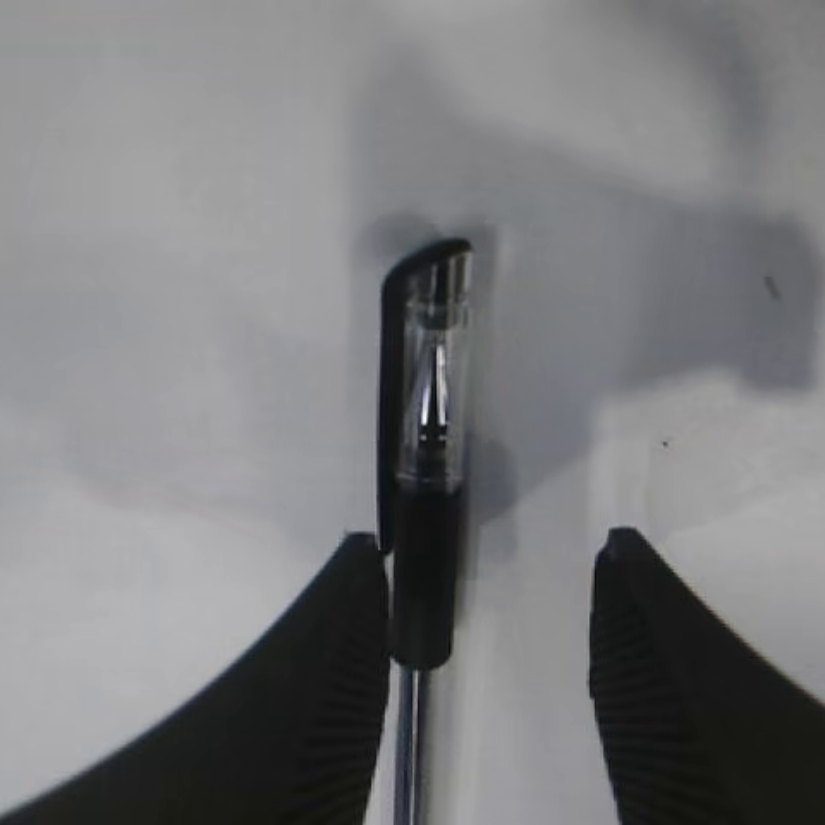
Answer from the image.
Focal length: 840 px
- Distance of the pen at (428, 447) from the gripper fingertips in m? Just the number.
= 0.018
